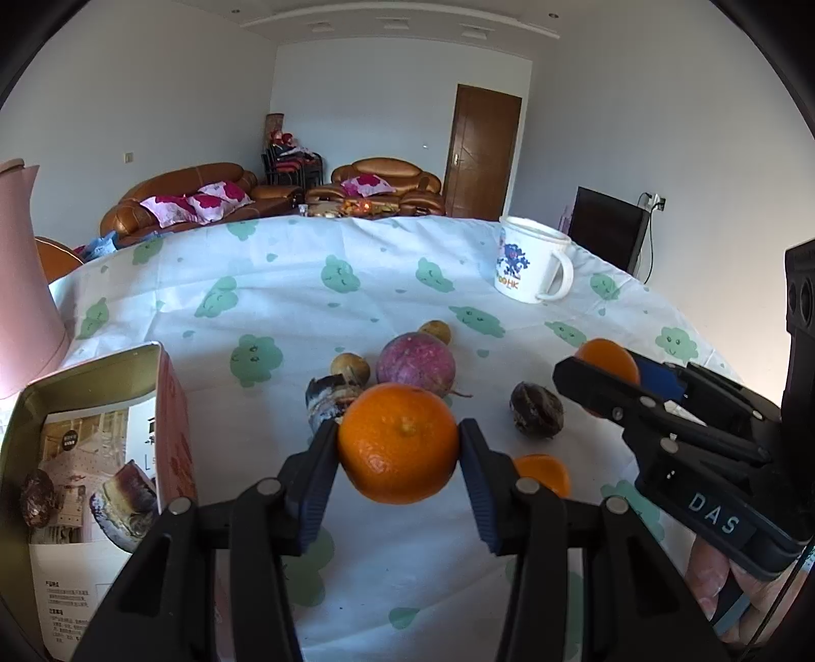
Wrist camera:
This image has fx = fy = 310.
The real width of the mandarin at (397, 442) is roughly 4.2 cm.
The camera is separated from the counter at (356, 244) by 37.9 cm.
Along the camera's viewing axis, the mandarin at (397, 442) is 9.8 cm out.
